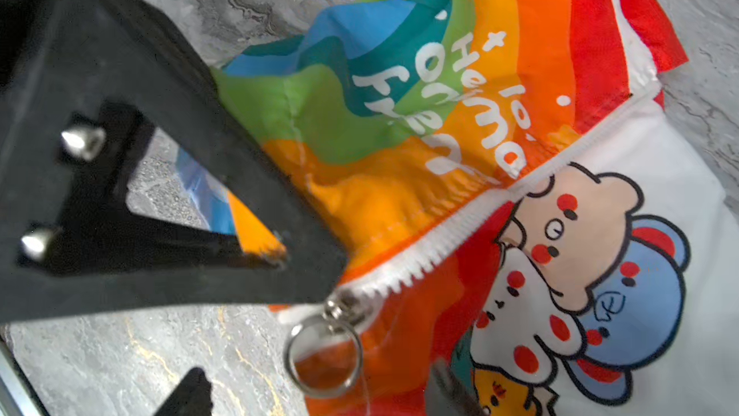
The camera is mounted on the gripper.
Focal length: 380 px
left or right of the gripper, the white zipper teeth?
Right

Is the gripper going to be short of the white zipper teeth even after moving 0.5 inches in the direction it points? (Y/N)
Y

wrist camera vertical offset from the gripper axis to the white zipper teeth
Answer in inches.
Up by 0.8 inches

